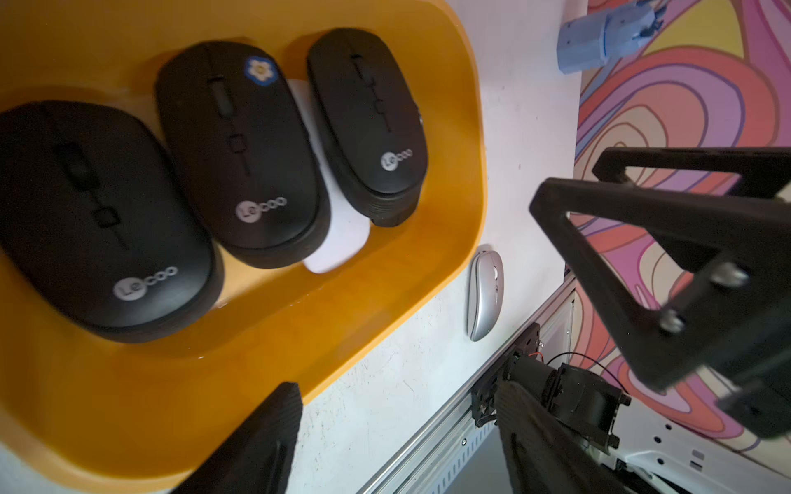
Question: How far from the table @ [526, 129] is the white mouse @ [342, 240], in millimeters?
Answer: Straight line: 311 mm.

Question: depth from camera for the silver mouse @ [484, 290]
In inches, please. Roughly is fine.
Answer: I'd estimate 13 in.

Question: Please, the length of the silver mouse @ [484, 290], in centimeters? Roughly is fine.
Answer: close to 11 cm

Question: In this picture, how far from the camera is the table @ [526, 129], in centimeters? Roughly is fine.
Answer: Maybe 37 cm.

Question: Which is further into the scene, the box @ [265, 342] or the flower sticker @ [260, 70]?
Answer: The box is the more distant one.

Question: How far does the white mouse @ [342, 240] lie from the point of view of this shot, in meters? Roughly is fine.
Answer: Estimated at 0.18 m.

